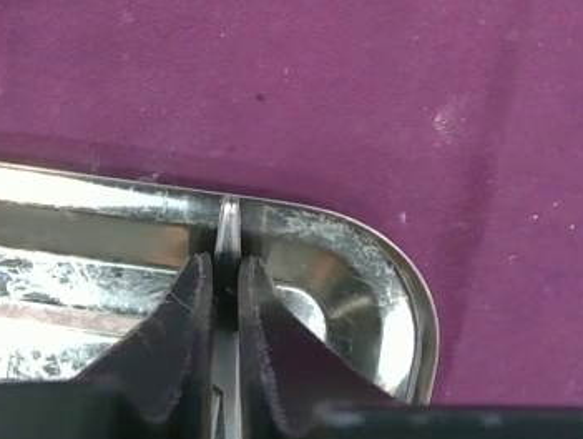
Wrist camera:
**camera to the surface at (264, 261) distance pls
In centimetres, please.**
14.7 centimetres

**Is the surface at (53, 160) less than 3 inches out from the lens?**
no

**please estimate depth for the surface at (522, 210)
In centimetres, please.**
15.4 centimetres

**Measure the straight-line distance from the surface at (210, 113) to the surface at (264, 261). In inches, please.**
1.4 inches

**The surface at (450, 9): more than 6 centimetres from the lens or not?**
yes

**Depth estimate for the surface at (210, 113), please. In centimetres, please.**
14.0 centimetres

